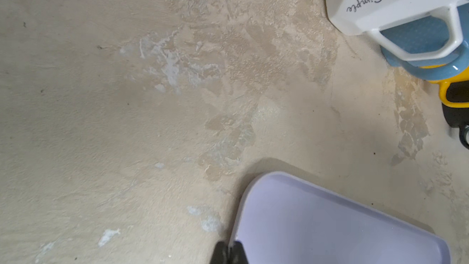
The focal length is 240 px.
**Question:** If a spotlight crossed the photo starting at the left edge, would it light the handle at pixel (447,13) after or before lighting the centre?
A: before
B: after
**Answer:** B

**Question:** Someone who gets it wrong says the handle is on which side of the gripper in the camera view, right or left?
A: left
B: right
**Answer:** A

